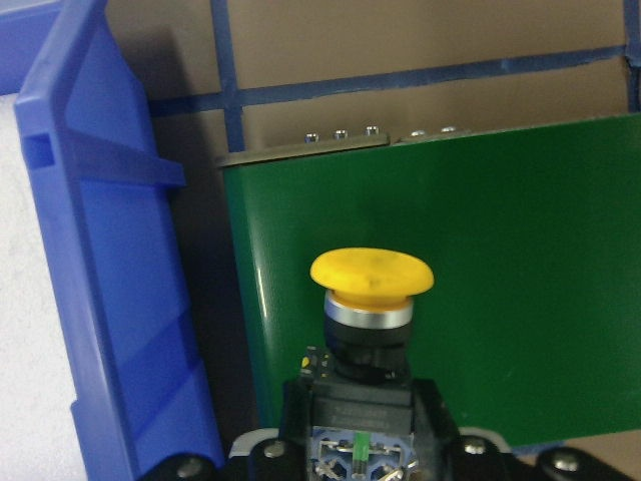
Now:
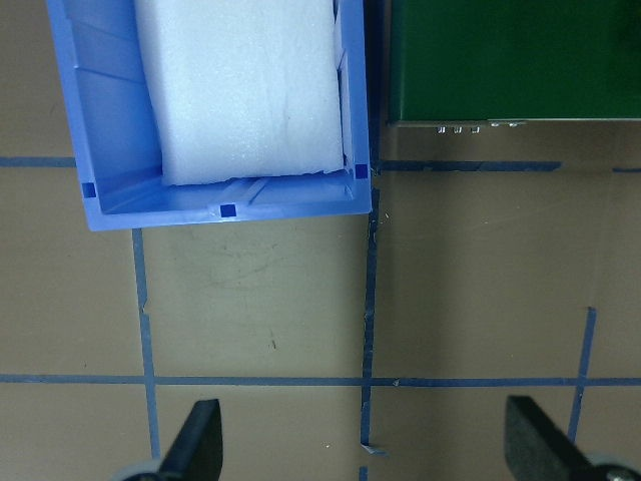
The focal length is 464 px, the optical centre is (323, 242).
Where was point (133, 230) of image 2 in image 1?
out of view
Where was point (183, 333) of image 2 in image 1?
out of view
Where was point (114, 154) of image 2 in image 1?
out of view
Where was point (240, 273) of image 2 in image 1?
out of view
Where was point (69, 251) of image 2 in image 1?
out of view
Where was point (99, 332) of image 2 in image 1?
out of view
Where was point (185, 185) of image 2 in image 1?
out of view
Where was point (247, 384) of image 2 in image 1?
out of view
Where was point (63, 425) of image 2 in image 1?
out of view
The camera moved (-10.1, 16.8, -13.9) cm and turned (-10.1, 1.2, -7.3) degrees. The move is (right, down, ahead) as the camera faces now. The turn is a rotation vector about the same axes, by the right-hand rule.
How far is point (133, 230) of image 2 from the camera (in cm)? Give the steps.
Match in image 1: out of view, so can't triangulate
Depth by eye ≈ 47.4 cm
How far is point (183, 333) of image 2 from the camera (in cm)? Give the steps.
Match in image 1: out of view, so can't triangulate
Depth by eye ≈ 50.2 cm
